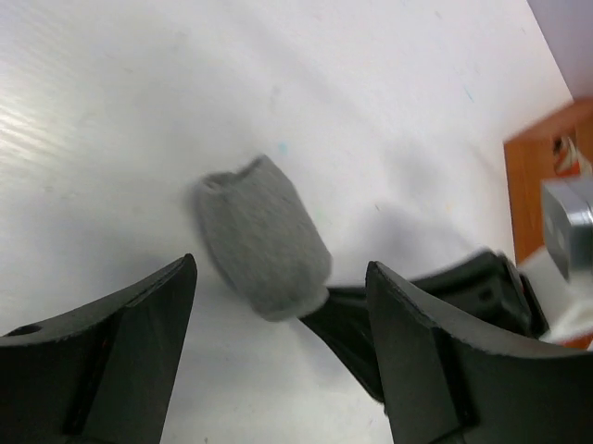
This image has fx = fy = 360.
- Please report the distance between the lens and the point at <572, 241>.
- About 16.0 centimetres from the camera.
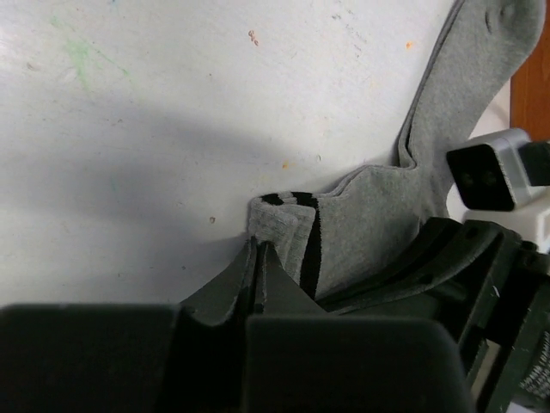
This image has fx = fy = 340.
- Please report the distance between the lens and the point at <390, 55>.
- About 18.6 centimetres from the camera.
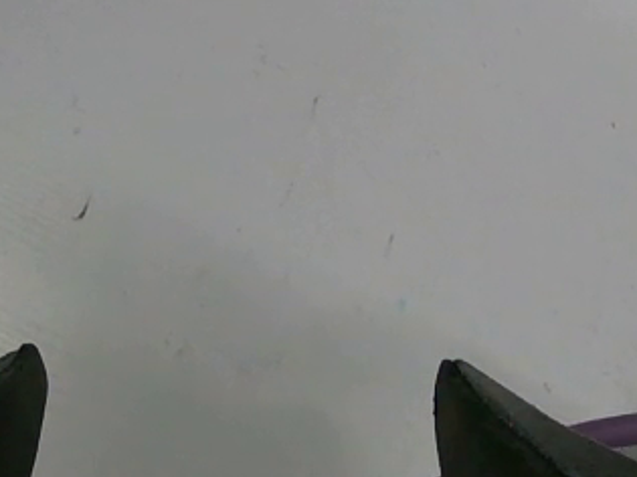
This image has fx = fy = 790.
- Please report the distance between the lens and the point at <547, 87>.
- About 52.3 centimetres from the camera.
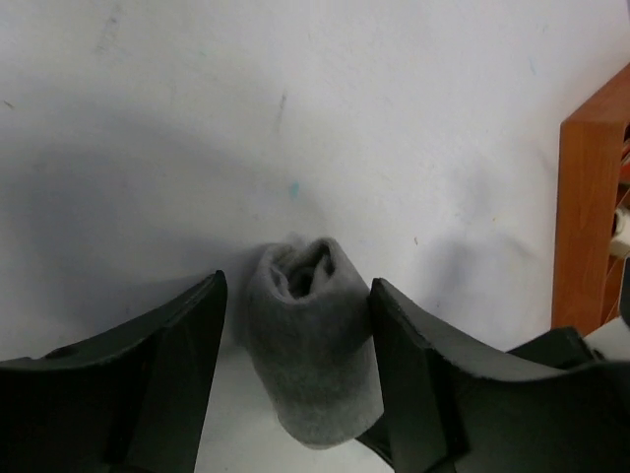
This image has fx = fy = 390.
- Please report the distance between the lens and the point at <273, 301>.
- About 13.7 centimetres from the camera.
